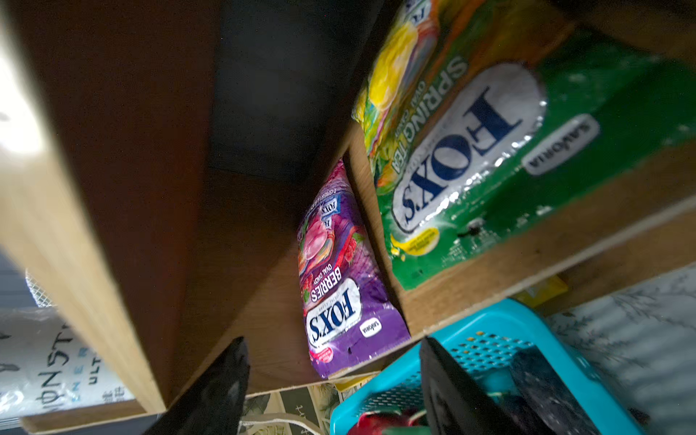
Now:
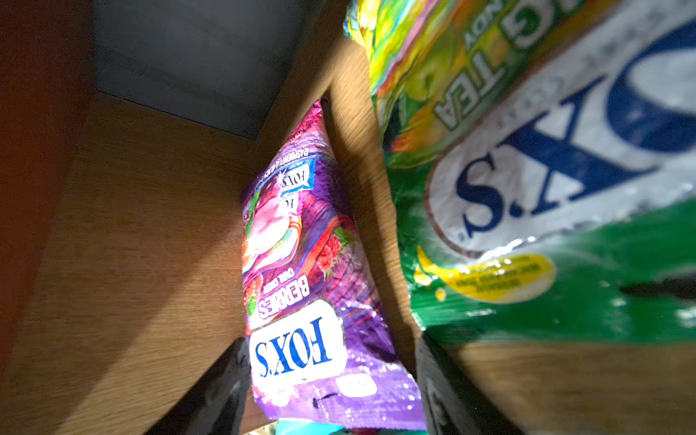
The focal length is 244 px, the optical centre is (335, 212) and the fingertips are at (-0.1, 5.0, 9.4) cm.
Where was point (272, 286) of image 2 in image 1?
[318, 279]
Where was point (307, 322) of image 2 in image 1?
[340, 294]
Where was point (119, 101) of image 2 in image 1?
[223, 172]
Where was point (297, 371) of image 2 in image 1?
[336, 329]
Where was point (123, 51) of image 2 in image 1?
[227, 143]
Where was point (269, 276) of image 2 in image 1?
[316, 272]
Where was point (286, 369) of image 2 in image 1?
[330, 330]
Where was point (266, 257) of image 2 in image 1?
[314, 260]
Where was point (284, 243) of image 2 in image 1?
[324, 249]
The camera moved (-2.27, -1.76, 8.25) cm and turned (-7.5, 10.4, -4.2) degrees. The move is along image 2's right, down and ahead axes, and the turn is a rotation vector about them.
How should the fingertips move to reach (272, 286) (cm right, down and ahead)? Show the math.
In image 1: (318, 279)
Lens distortion: small
Without the rotation = (318, 279) rotated by (7.5, -10.4, 4.2) degrees = (270, 244)
Disparity in y = 244 − 286 = -42 px
Pixels from centre = 244 − 212 = 32 px
Depth = (focal length × move down − pixels from centre × move ahead) ÷ disparity = (244 × (-1.76) − 32 × 8.25) ÷ (-42) = (-429.44 − 264) ÷ (-42) = -693.44 ÷ (-42) = 16.5 cm
Right of the camera ≈ -4.3 cm
Down from the camera ≈ 4.7 cm
From the fingertips = (right, down, depth) − fingertips = (-4.3, 4.7, 16.5) − (-0.1, 5.0, 9.4) = (-4.2, -0.3, 7.1) cm
Would the fingertips close on that exact spot? no
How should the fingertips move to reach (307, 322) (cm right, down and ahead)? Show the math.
In image 1: (340, 294)
Lens distortion: small
Without the rotation = (340, 294) rotated by (7.5, -10.4, 4.2) degrees = (291, 259)
Disparity in y = 259 − 322 = -63 px
Pixels from centre = 259 − 212 = 47 px
Depth = (focal length × move down − pixels from centre × move ahead) ÷ disparity = (244 × (-1.76) − 47 × 8.25) ÷ (-63) = (-429.44 − 387.75) ÷ (-63) = -817.19 ÷ (-63) = 13.0 cm
Right of the camera ≈ -1.5 cm
Down from the camera ≈ 5.5 cm
From the fingertips = (right, down, depth) − fingertips = (-1.5, 5.5, 13.0) − (-0.1, 5.0, 9.4) = (-1.4, 0.5, 3.6) cm
Would the fingertips close on that exact spot? no
